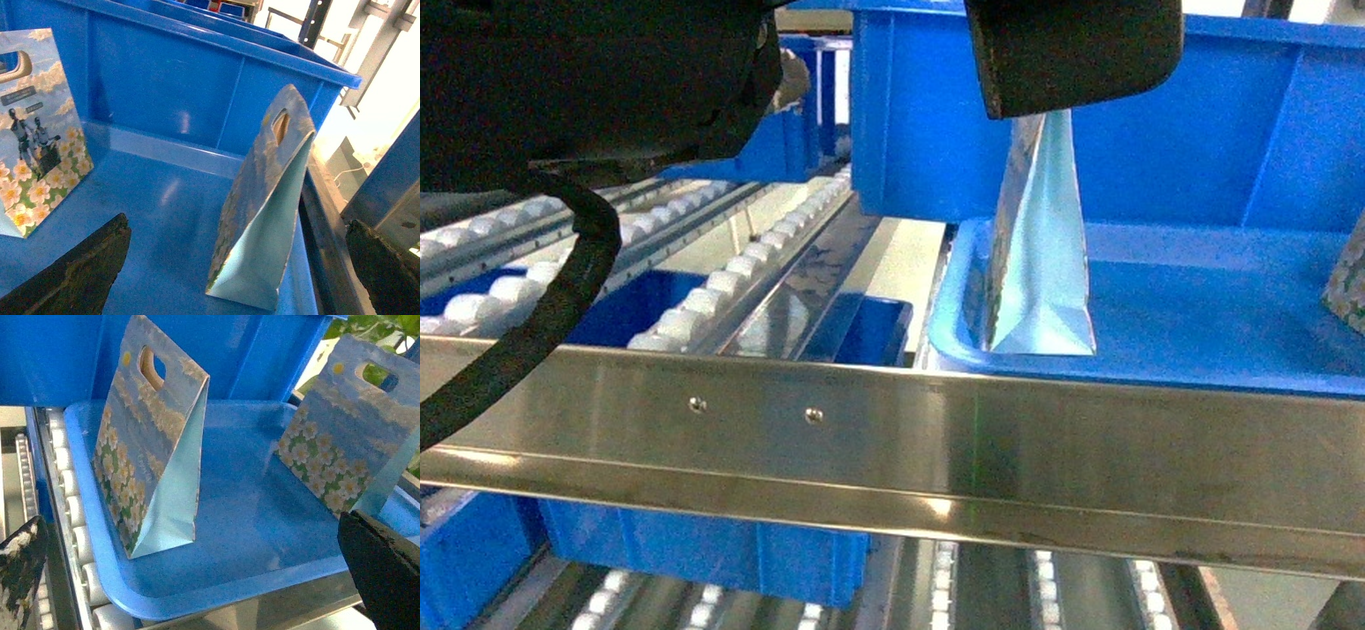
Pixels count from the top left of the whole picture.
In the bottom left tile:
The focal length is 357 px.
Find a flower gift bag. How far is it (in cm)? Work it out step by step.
Location: (150, 439)
Edges: (138, 557), (159, 328)
Span in the image = √((159 − 138)² + (557 − 328)²) = 230 px
True span ≈ 16.9 cm
Distance from the camera = focal length × true span / span in the image = 357 × 16.9 / 230 = 26.2 cm
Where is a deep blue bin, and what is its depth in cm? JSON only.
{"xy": [95, 325], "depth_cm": 35.7}
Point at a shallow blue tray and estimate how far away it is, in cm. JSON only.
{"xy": [245, 580], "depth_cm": 24.2}
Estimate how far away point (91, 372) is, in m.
0.389
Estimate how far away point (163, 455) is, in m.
0.230
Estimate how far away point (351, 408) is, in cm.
34.7
